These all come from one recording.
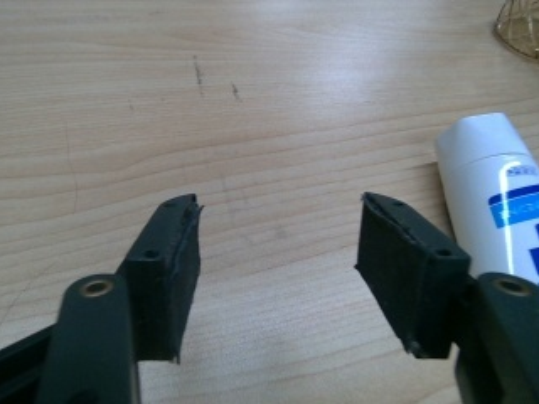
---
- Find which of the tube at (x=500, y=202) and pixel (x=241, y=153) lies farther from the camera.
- Pixel (x=241, y=153)
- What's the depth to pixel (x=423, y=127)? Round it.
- 9 inches
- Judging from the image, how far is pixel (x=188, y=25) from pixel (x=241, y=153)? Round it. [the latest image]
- 5 inches
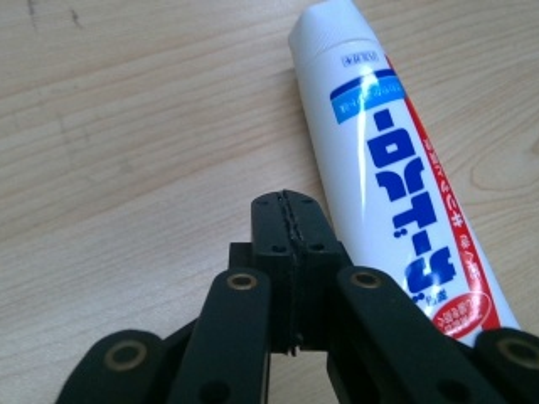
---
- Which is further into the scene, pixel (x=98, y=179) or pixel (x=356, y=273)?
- Pixel (x=98, y=179)
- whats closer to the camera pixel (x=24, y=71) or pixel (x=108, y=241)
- Pixel (x=108, y=241)
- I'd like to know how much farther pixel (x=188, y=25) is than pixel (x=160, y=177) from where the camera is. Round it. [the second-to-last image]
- 3 inches
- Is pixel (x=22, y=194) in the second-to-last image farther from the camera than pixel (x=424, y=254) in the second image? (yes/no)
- Yes
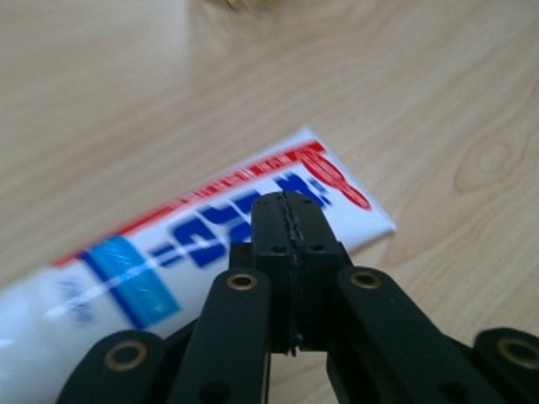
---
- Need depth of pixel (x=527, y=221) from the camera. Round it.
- 7 inches
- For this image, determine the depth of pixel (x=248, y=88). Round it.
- 8 inches
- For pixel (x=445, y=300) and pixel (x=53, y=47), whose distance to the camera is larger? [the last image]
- Pixel (x=53, y=47)
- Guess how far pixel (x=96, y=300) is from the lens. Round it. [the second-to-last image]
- 5 inches
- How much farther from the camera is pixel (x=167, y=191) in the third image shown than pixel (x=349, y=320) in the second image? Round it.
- 4 inches
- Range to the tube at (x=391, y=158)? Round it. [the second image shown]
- 5 inches
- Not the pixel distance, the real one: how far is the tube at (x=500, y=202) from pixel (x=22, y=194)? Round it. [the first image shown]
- 9 inches
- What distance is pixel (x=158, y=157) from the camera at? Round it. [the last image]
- 7 inches
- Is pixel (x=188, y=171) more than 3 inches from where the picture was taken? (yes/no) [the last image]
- Yes
